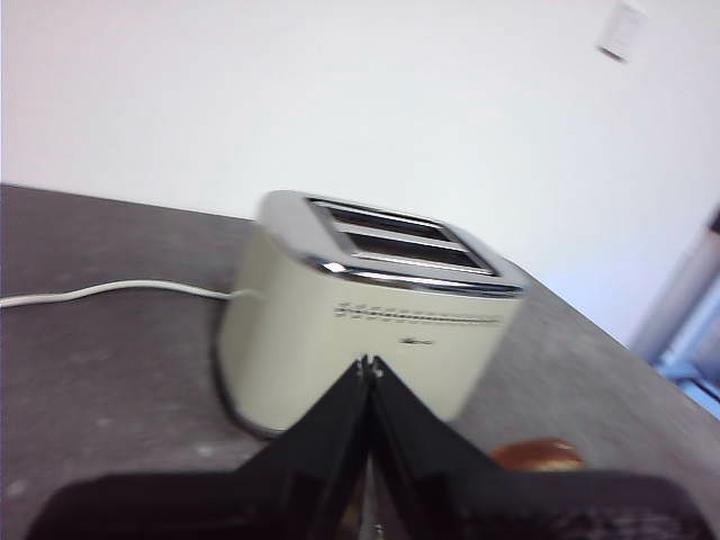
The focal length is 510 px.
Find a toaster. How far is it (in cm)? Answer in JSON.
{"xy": [349, 280], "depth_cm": 36.8}
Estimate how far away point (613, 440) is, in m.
0.640
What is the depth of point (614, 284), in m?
1.415
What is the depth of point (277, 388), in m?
0.405
